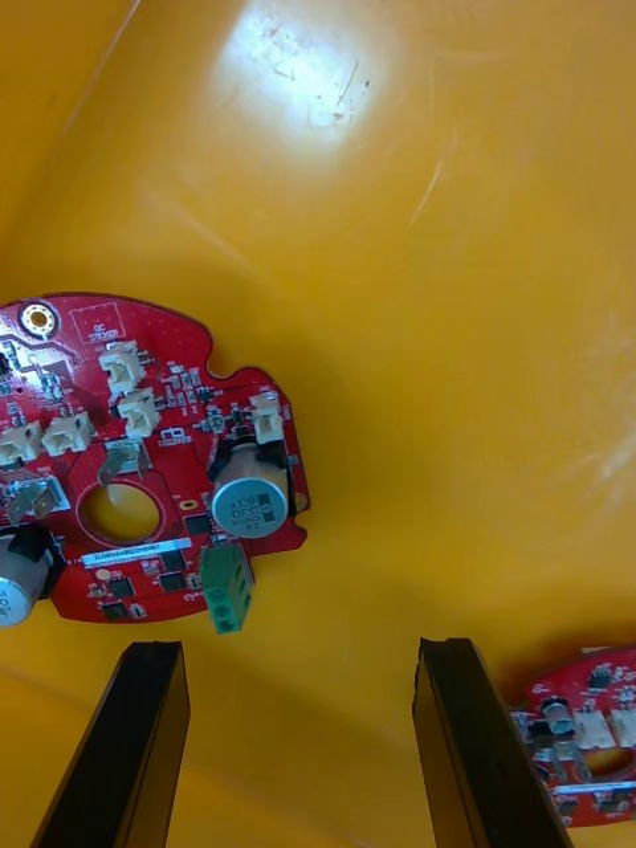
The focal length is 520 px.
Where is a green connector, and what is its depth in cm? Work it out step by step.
Position in the image: (225, 581)
Edges: (220, 547), (235, 631)
Apparent span = √((235 - 220)² + (631 - 547)²) = 85 px
Actual span ≈ 2.0 cm
Distance = focal length · actual span / apparent span = 520 · 2.0 / 85 = 12.2 cm
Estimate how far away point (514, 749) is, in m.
0.08
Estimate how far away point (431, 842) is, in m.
0.17
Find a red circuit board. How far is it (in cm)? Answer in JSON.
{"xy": [65, 372], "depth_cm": 10.7}
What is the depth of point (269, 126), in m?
0.11
